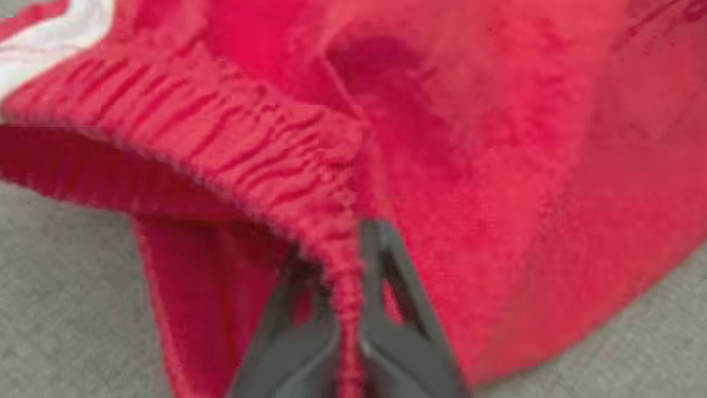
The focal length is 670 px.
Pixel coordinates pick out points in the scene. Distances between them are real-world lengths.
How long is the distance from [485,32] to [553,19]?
0.75 inches

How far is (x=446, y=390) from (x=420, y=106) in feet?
0.235

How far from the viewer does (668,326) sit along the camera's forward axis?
16.7cm

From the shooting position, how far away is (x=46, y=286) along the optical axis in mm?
150

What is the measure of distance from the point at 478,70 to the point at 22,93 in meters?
0.089

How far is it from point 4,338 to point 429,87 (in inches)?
4.06

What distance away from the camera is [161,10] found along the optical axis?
0.122 metres

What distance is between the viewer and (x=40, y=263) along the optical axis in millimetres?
153

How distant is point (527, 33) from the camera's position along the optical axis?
0.504 ft

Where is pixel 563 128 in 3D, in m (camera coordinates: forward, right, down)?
(0.145, 0.046, -0.015)

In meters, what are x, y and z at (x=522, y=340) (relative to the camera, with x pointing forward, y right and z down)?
(0.150, 0.038, 0.032)

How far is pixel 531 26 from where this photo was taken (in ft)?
0.506

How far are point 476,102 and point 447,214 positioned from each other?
2.6 centimetres

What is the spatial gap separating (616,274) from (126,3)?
130 mm

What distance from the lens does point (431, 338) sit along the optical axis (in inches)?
3.22

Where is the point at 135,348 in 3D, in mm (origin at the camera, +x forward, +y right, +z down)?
(143, -46, 32)

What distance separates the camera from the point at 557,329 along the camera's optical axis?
0.511 ft

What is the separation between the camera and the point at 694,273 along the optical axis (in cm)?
17.9
